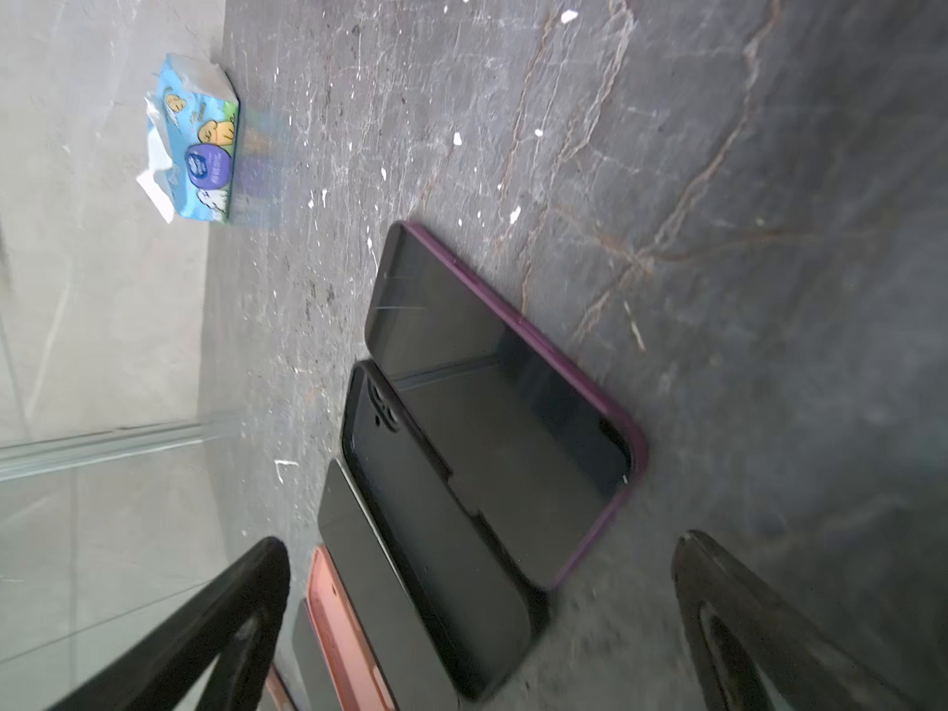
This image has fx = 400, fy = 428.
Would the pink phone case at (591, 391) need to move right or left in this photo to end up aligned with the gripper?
left
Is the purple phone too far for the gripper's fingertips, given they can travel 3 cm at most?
yes
